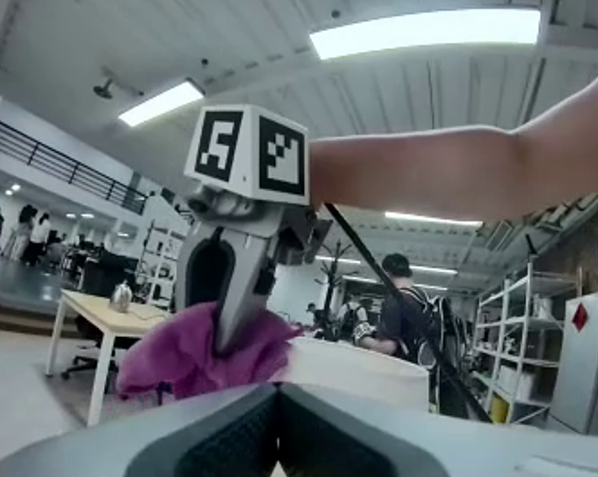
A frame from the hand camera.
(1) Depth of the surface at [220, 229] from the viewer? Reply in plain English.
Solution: By my estimate, the surface at [220, 229] is 0.8 ft from the camera.
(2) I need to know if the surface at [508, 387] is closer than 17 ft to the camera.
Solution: yep
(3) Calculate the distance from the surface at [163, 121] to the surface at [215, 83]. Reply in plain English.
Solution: The distance separating the surface at [163, 121] and the surface at [215, 83] is roughly 4.0 ft.
